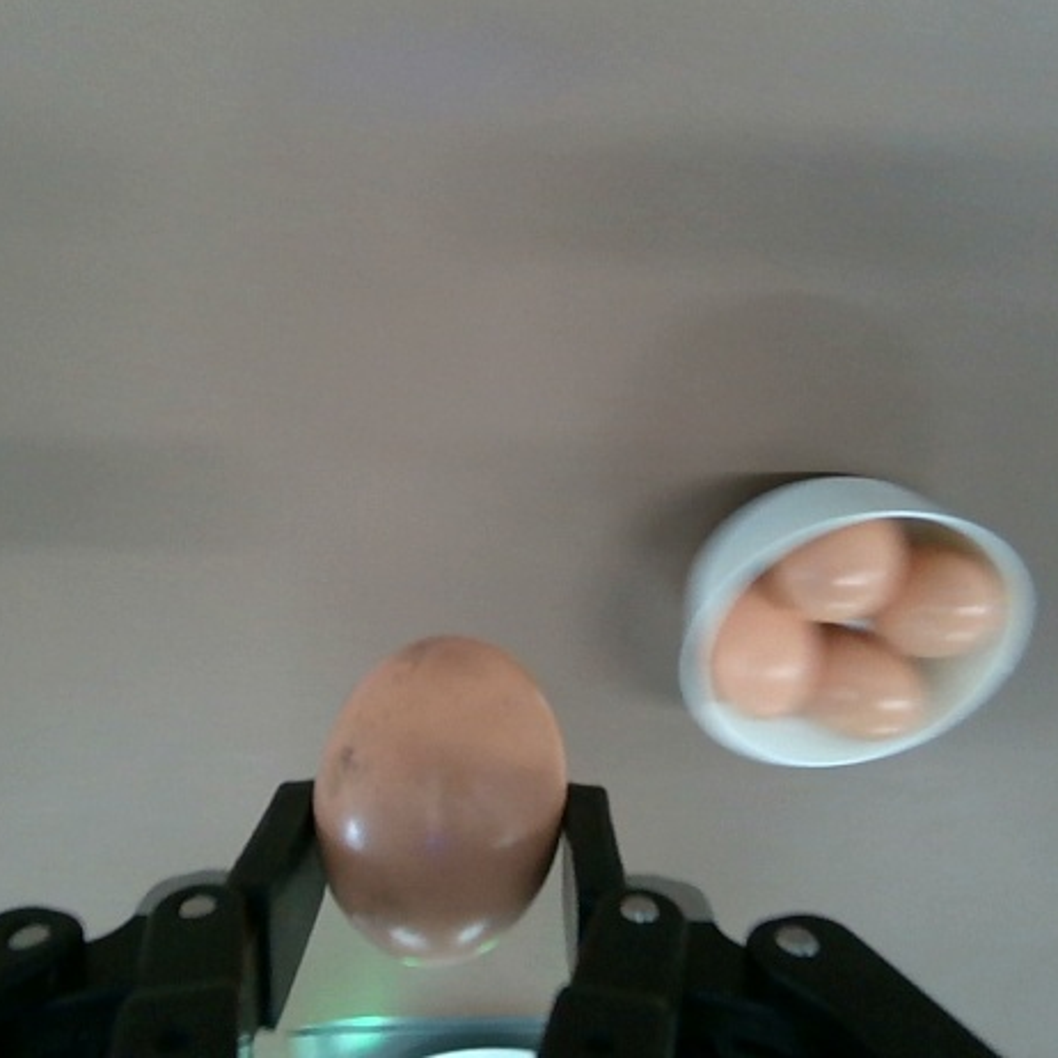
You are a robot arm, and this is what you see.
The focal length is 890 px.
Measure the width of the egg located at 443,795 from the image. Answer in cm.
Around 4.0 cm
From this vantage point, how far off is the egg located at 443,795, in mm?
Around 135 mm
